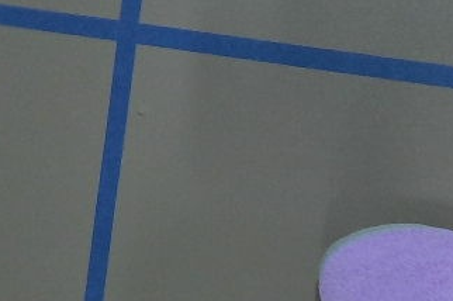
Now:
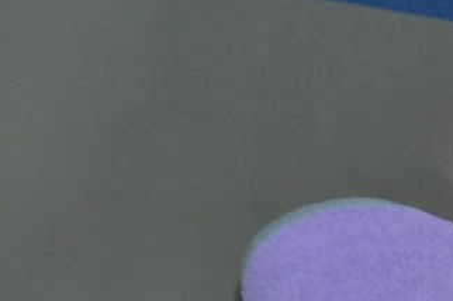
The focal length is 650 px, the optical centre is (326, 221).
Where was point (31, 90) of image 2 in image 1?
[177, 148]
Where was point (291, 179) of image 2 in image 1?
[359, 209]
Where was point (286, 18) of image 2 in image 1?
[355, 93]
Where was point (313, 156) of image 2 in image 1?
[374, 192]
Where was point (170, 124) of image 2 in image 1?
[272, 170]
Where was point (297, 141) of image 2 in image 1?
[363, 181]
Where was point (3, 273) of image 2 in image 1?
[153, 277]
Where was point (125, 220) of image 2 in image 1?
[239, 239]
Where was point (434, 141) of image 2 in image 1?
out of view
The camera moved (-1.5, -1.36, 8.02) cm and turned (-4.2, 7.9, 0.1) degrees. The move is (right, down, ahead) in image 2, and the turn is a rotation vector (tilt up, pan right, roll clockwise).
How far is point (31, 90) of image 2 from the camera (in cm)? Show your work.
Same point in image 1: (177, 148)
Lens distortion: small
Corrected for the turn = (177, 148) rotated by (4.2, -7.9, -0.1) degrees = (76, 95)
Parallax in x = 76 - 31 = 45 px
Pixels from centre = 76 - 326 = -250 px
Depth = (focal length * move right - pixels from centre * move ahead) / parallax = (650 * (-1.5) - (-250) * 8.02) / 45 = (-975 - (-2005)) / 45 = 1030 / 45 = 22.9 cm
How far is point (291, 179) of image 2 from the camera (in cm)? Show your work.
Same point in image 1: (359, 209)
Lens distortion: small
Corrected for the turn = (359, 209) rotated by (4.2, -7.9, -0.1) degrees = (269, 161)
Parallax in x = 269 - 291 = -22 px
Pixels from centre = 269 - 326 = -57 px
Depth = (focal length * move right - pixels from centre * move ahead) / parallax = (650 * (-1.5) - (-57) * 8.02) / (-22) = (-975 - (-457.14)) / (-22) = -517.86 / (-22) = 23.5 cm
